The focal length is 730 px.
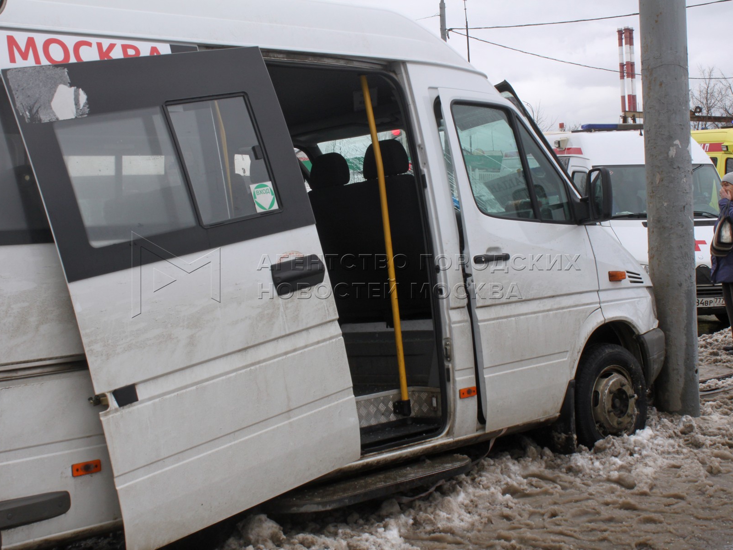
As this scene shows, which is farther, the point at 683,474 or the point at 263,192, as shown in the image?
the point at 683,474

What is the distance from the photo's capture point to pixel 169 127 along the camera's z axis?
2.88 m

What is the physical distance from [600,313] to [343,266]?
1666 millimetres

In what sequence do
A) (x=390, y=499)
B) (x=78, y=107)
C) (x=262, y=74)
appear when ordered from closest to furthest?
(x=78, y=107) → (x=262, y=74) → (x=390, y=499)

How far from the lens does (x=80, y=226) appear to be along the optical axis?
2.60 meters

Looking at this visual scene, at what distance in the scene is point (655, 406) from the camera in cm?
541

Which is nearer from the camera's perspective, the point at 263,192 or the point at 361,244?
the point at 263,192

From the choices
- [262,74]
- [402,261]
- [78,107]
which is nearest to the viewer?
[78,107]

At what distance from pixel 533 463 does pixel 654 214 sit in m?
2.06

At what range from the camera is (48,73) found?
2545mm

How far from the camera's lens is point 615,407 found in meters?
4.69

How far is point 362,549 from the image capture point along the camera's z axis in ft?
10.5

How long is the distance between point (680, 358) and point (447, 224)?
8.01 feet

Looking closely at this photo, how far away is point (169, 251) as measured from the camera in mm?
2808

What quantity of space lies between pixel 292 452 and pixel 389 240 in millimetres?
1473

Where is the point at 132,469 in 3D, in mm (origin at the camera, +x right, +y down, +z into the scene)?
(-850, 706, 2637)

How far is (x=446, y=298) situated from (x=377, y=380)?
91cm

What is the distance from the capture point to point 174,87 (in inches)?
113

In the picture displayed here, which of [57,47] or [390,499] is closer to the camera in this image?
[57,47]

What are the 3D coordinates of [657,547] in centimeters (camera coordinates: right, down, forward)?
(134, 125, 337)

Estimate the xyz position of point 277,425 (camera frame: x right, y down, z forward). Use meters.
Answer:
(-0.38, 0.63, 3.07)

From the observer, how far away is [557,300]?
4.31 m

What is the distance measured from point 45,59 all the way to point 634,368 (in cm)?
387
